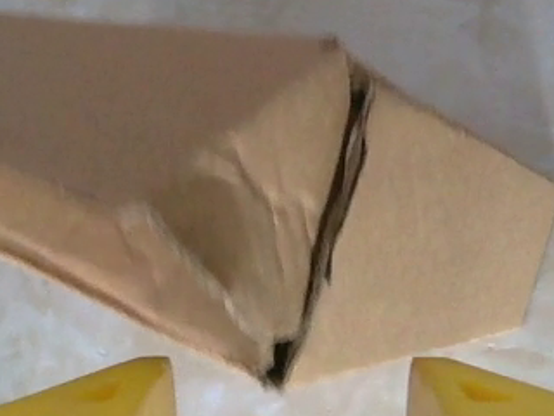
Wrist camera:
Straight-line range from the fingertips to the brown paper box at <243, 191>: 0.028 metres.
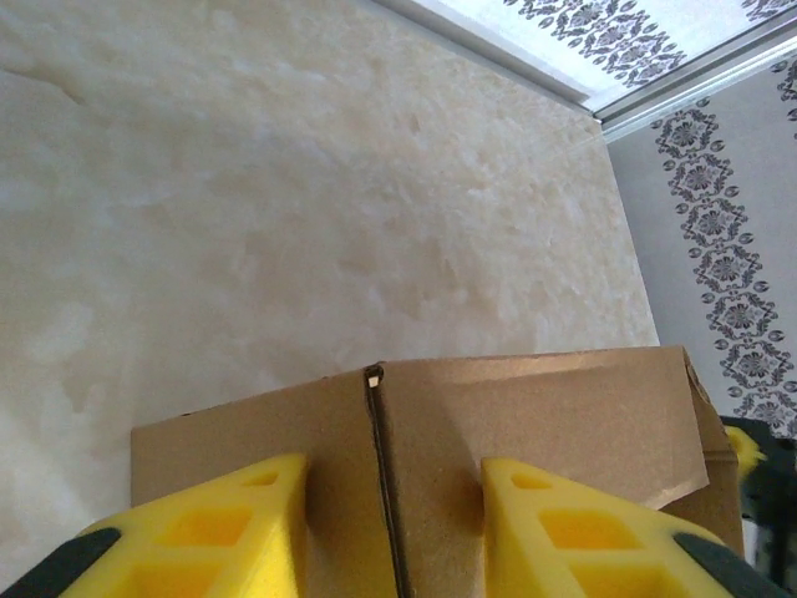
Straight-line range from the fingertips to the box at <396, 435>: 0.017 metres.
